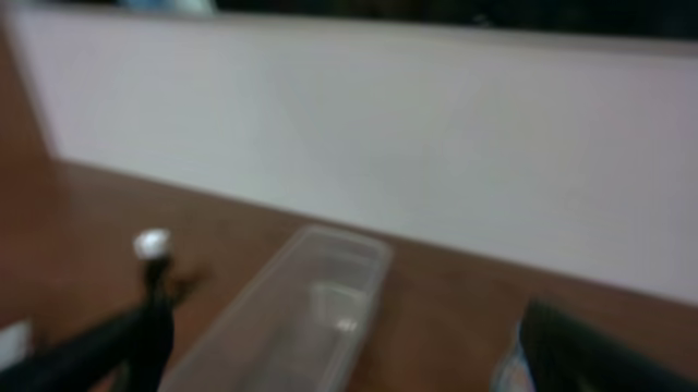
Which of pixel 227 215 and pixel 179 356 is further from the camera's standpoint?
pixel 227 215

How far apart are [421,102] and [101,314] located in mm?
551

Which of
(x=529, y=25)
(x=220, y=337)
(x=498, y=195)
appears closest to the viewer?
(x=220, y=337)

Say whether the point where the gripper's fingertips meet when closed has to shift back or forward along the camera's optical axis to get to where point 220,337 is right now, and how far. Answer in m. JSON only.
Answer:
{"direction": "forward", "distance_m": 0.278}

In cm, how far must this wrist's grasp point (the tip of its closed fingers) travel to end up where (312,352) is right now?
38.2

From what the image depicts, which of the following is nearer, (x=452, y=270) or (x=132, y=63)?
(x=452, y=270)

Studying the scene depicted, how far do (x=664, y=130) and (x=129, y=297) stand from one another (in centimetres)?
76.9

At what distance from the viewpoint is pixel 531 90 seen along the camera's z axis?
1.627 feet

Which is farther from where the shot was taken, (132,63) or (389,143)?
(132,63)

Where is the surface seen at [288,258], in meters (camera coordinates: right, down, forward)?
(-0.080, 0.090, 0.496)

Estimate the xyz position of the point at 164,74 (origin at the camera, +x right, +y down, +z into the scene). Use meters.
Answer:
(-0.363, -0.240, 0.703)

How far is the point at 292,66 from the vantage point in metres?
0.605

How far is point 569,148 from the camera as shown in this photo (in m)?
0.516

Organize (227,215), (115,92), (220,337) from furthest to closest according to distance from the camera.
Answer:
(115,92) > (227,215) > (220,337)

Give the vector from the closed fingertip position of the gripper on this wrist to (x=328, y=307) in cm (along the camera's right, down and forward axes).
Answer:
(-2.4, 12.7, 40.9)

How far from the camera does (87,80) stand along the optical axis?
777mm

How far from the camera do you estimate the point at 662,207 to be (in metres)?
0.513

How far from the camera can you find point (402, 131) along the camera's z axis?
1.941ft

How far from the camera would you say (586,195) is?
0.539 m

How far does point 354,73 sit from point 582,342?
554mm

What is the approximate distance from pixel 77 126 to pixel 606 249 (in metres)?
1.146

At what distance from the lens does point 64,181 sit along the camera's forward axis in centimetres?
78.0

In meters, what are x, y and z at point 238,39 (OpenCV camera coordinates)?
(-0.188, -0.271, 0.617)

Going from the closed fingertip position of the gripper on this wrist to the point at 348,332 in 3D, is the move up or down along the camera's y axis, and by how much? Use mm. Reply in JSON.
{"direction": "down", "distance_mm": 148}

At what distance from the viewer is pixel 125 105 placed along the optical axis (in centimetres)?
77.6

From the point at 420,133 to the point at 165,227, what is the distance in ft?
1.607

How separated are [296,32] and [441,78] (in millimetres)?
246
